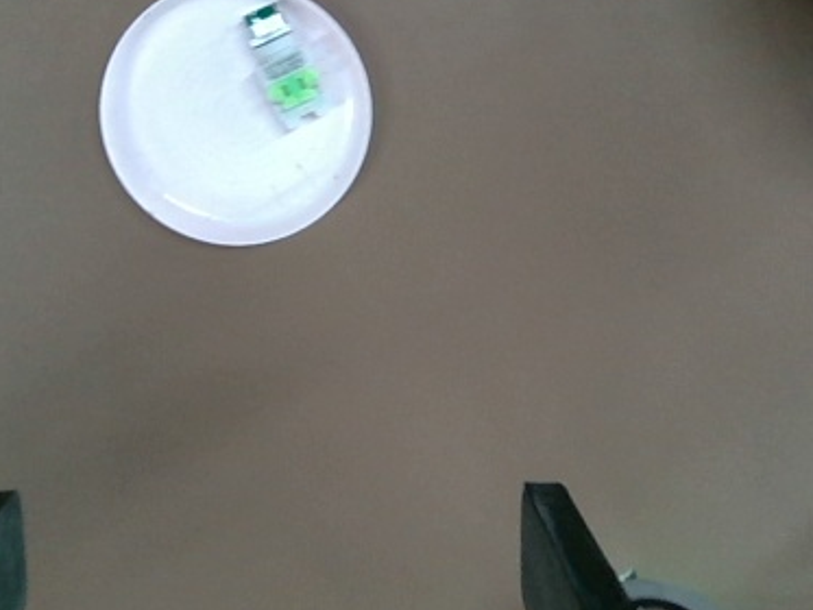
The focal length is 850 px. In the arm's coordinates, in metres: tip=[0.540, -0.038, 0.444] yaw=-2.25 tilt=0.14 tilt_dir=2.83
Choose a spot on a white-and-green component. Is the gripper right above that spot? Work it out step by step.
White-and-green component: at (282, 66)
Spot straight below the gripper: (284, 136)
Offset right in the picture ≈ 0.001 m
Offset up in the picture ≈ 0.052 m
Picture right, in the arm's axes = (cos(yaw), sin(yaw)) = (cos(-2.25), sin(-2.25)) = (-0.628, -0.778)
Picture up, in the arm's axes = (-sin(yaw), cos(yaw)) = (0.778, -0.628)
Move = offset right × picture right + offset up × picture up = 0.001 × (-0.628, -0.778) + 0.052 × (0.778, -0.628) = (0.040, -0.033) m
Goal = tip + move = (0.540, -0.038) + (0.040, -0.033) = (0.580, -0.071) m
Distance to move = √(0.040² + (-0.033)²) = 0.052 m
Lined up (within 0.02 m)? 0.052 ≥ 0.02, so no
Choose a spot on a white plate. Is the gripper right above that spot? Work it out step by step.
White plate: at (219, 166)
Spot straight below the gripper: (284, 136)
Offset right in the picture ≈ -0.047 m
Offset up in the picture ≈ -0.020 m
Picture right, in the arm's axes = (cos(yaw), sin(yaw)) = (cos(-2.25), sin(-2.25)) = (-0.628, -0.778)
Picture up, in the arm's axes = (-sin(yaw), cos(yaw)) = (0.778, -0.628)
Move = offset right × picture right + offset up × picture up = -0.047 × (-0.628, -0.778) + (-0.020) × (0.778, -0.628) = (0.014, 0.049) m
Goal = tip + move = (0.540, -0.038) + (0.014, 0.049) = (0.554, 0.011) m
Distance to move = √(0.014² + 0.049²) = 0.051 m
Lined up (within 0.02 m)? 0.051 ≥ 0.02, so no
